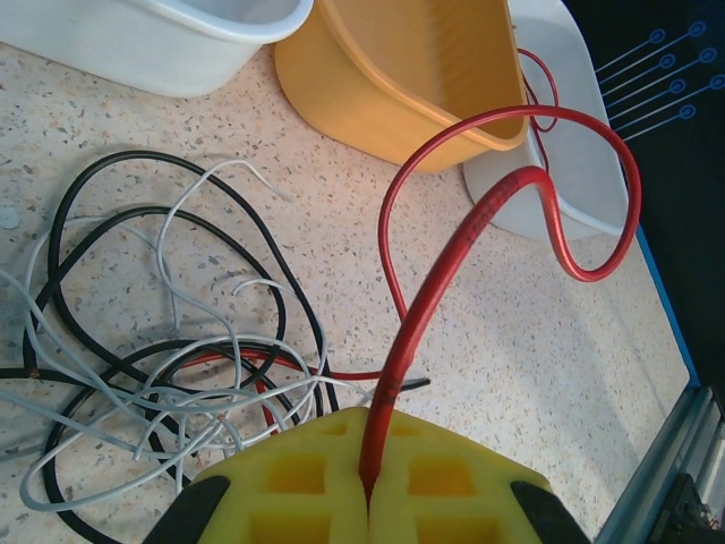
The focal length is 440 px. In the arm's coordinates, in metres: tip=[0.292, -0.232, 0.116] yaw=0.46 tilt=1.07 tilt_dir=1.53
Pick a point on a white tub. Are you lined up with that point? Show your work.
White tub: pixel (170, 48)
Spot straight below the gripper: (204, 442)
Gap right in the picture ≈ -0.046 m
Gap up in the picture ≈ 0.130 m
Picture right, in the arm's axes = (cos(yaw), sin(yaw)) = (cos(0.46), sin(0.46)) = (0.896, 0.444)
Picture up, in the arm's axes = (-sin(yaw), cos(yaw)) = (-0.444, 0.896)
Move = gap right × picture right + gap up × picture up = -0.046 × (0.896, 0.444) + 0.130 × (-0.444, 0.896) = (-0.099, 0.096) m
New position = tip + move = (0.292, -0.232) + (-0.099, 0.096) = (0.193, -0.136) m
Distance to move = √((-0.099)² + 0.096²) = 0.138 m
Lined up (within 0.02 m)? 0.138 ≥ 0.02, so no
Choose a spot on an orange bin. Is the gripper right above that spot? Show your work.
Orange bin: pixel (381, 74)
Spot straight below the gripper: (204, 442)
Gap right in the picture ≈ 0.035 m
Gap up in the picture ≈ 0.154 m
Picture right, in the arm's axes = (cos(yaw), sin(yaw)) = (cos(0.46), sin(0.46)) = (0.896, 0.444)
Picture up, in the arm's axes = (-sin(yaw), cos(yaw)) = (-0.444, 0.896)
Move = gap right × picture right + gap up × picture up = 0.035 × (0.896, 0.444) + 0.154 × (-0.444, 0.896) = (-0.037, 0.154) m
New position = tip + move = (0.292, -0.232) + (-0.037, 0.154) = (0.255, -0.078) m
Distance to move = √((-0.037)² + 0.154²) = 0.158 m
Lined up (within 0.02 m)? 0.158 ≥ 0.02, so no
